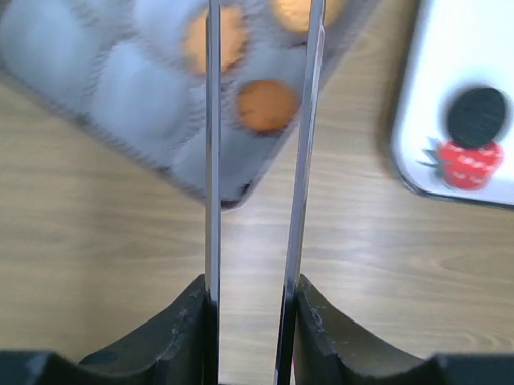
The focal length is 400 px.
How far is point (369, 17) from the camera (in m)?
0.276
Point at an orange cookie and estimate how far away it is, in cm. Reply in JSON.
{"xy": [267, 104], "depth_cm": 26.4}
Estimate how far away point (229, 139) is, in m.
0.273
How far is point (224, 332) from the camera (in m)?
0.346
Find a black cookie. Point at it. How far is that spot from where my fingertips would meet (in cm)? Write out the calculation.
Where the fingertips would meet: pixel (251, 282), depth ~ 14.9 cm
Black cookie: pixel (478, 112), depth ~ 28.6 cm
Ahead = object depth - fingertip depth = 28.6 - 14.9 = 13.7 cm
Right of the fingertips ~ 16.5 cm
Down from the fingertips ~ -10.8 cm
Straight-line distance = sqrt(ahead**2 + right**2 + down**2) = sqrt(13.7**2 + 16.5**2 + (-10.8)**2) = 24.0 cm
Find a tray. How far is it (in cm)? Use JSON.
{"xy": [505, 40], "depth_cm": 28.4}
